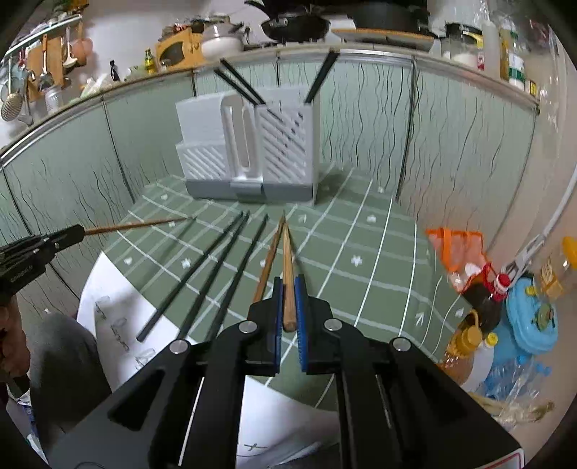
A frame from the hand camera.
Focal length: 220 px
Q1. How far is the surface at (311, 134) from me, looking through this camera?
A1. 279 mm, roughly.

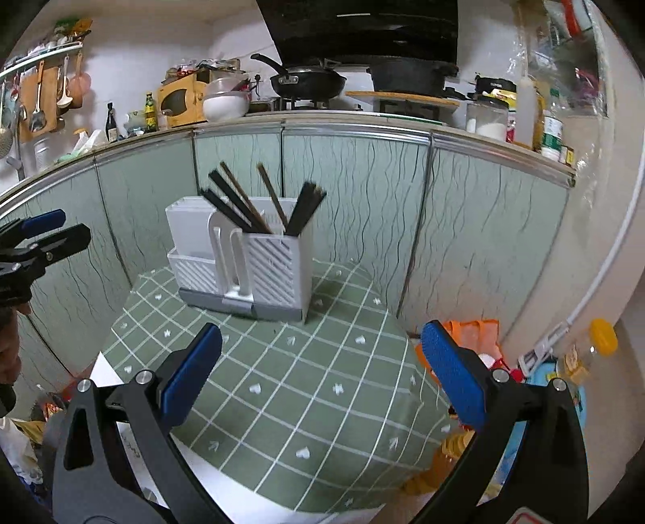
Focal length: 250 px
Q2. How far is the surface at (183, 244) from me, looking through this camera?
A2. 375 mm, roughly.

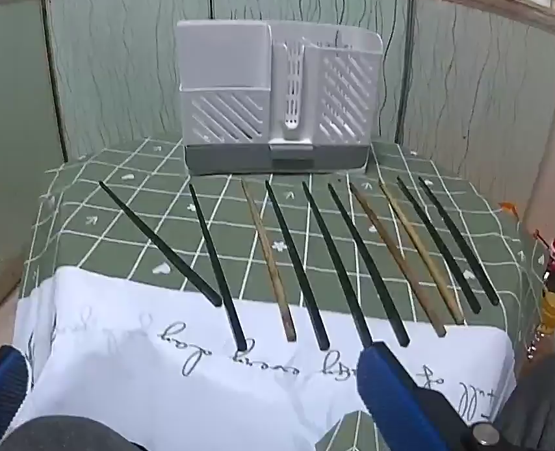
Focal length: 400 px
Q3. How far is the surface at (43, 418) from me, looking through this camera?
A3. 209 mm, roughly.

